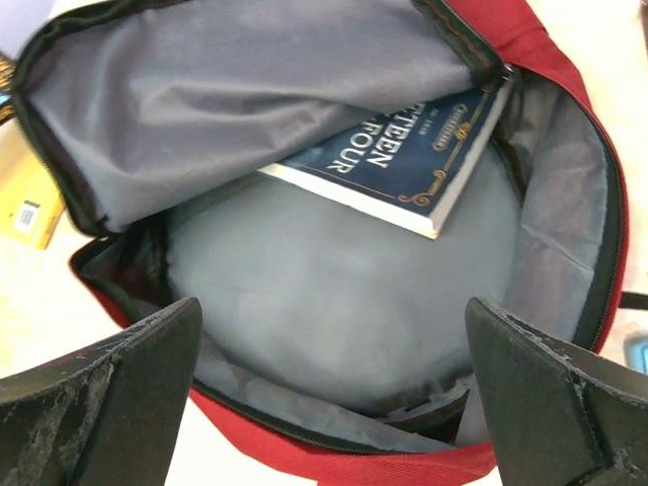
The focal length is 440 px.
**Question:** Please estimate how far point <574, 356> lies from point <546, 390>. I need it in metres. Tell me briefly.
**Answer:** About 0.010 m apart.

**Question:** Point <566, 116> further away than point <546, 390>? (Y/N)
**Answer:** Y

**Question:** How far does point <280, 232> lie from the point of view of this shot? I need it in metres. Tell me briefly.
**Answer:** About 0.310 m.

